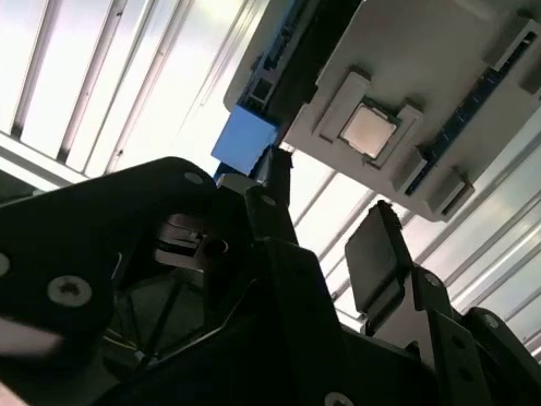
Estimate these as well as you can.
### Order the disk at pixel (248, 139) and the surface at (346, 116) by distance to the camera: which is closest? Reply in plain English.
Comparing the disk at pixel (248, 139) with the surface at (346, 116), the nearer to the camera is the disk at pixel (248, 139).

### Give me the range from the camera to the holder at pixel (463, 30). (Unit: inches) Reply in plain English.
The z-distance from the camera to the holder at pixel (463, 30) is 11.5 inches.

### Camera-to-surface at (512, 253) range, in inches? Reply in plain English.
From where the picture was taken, the surface at (512, 253) is about 15.0 inches away.

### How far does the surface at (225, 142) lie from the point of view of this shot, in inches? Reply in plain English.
The range from the camera to the surface at (225, 142) is 7.4 inches.

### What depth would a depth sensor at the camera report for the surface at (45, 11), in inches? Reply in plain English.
The distance from the camera to the surface at (45, 11) is 12.8 inches.

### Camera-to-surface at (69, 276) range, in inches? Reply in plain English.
From where the picture was taken, the surface at (69, 276) is about 2.8 inches away.

